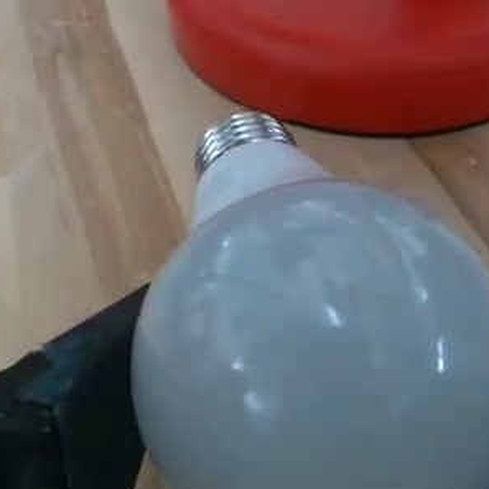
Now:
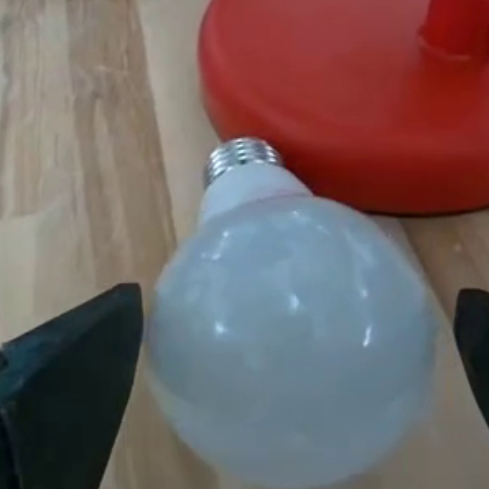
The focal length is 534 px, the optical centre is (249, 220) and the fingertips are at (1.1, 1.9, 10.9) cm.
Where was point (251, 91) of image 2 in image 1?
[231, 18]
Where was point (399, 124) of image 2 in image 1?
[390, 38]
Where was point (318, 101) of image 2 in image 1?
[304, 20]
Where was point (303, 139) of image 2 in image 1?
[291, 62]
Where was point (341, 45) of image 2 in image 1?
out of view
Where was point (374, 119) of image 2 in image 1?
[364, 35]
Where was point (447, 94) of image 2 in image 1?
[437, 4]
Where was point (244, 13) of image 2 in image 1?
out of view
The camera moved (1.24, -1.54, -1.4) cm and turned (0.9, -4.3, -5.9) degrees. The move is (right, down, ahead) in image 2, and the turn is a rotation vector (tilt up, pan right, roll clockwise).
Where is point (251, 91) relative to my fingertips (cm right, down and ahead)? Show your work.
Same point in image 1: (231, 18)
Lens distortion: small
Corrected for the turn = (231, 18) rotated by (-0.9, 4.3, 5.9) degrees = (291, 28)
Disparity in y = 28 − 91 = -63 px
Pixels from centre = 28 − 220 = -192 px
Depth = (focal length × move down − pixels from centre × move ahead) / disparity = (534 × (-1.54) − (-192) × (-1.4)) / (-63) = (-822.36 − 268.8) / (-63) = -1091.16 / (-63) = 17.3 cm
Right of the camera = (x − centre x) × depth / focal length = (251 − 249) × 17.3 / 534 = 0.1 cm
Down from the camera = (y − centre y) × depth / focal length = (91 − 220) × 17.3 / 534 = -4.2 cm
From the fingertips = (right, down, depth) − fingertips = (0.1, -4.2, 17.3) − (1.1, 1.9, 10.9) = (-1.0, -6.1, 6.4) cm
Would closing now pinch that exact spot? no
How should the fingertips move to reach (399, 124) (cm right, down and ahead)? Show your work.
Same point in image 1: (390, 38)
Lens distortion: small
Corrected for the turn = (390, 38) rotated by (-0.9, 4.3, 5.9) degrees = (451, 61)
Disparity in y = 61 − 124 = -63 px
Pixels from centre = 61 − 220 = -159 px
Depth = (focal length × move down − pixels from centre × move ahead) / disparity = (534 × (-1.54) − (-159) × (-1.4)) / (-63) = (-822.36 − 222.6) / (-63) = -1044.96 / (-63) = 16.6 cm
Right of the camera = (x − centre x) × depth / focal length = (399 − 249) × 16.6 / 534 = 4.7 cm
Down from the camera = (y − centre y) × depth / focal length = (124 − 220) × 16.6 / 534 = -3.0 cm
From the fingertips = (right, down, depth) − fingertips = (4.7, -3.0, 16.6) − (1.1, 1.9, 10.9) = (3.6, -4.9, 5.7) cm
Would closing now pinch that exact spot? no
